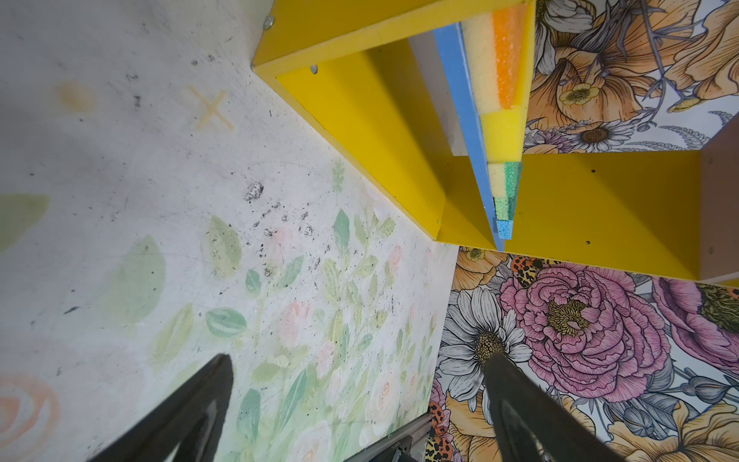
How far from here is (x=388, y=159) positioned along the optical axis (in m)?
0.355

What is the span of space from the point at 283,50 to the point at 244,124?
55 millimetres

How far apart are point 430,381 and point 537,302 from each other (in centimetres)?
38.4

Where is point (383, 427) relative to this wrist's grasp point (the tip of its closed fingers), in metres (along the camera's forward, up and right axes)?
(0.379, -0.300, 0.044)

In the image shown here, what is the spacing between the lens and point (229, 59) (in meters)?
0.177

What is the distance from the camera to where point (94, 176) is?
0.129 metres

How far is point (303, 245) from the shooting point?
0.253m

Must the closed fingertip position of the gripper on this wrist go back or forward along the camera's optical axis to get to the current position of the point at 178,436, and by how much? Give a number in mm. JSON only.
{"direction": "back", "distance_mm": 29}

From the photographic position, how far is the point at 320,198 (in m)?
0.266

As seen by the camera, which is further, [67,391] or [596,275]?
[596,275]

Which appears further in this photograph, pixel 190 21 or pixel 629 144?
pixel 629 144

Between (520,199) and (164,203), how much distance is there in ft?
1.908

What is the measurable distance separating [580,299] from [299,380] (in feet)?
2.667

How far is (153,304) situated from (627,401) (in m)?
0.948

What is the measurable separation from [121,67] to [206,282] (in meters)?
0.123

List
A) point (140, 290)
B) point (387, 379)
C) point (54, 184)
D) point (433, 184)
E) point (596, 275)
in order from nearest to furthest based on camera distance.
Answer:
point (54, 184)
point (140, 290)
point (387, 379)
point (433, 184)
point (596, 275)

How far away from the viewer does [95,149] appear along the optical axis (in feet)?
0.420

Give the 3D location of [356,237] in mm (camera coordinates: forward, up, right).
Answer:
(330, -18, -6)

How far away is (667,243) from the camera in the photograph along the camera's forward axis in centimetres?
40.6

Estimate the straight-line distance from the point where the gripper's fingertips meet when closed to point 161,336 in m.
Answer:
0.139

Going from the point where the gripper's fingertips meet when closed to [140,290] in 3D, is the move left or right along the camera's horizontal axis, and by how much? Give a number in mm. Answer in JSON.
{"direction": "left", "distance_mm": 126}

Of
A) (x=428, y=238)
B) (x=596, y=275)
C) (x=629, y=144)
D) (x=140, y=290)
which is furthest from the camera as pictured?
(x=596, y=275)

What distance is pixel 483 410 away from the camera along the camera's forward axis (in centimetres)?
72.9

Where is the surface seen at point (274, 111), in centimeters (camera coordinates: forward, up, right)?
(21.1, 8.4, -7.0)

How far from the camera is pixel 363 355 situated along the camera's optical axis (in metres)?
0.380

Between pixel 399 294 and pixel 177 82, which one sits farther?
pixel 399 294

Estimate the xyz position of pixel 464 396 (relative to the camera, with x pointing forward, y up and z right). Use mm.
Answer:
(760, -478, 305)
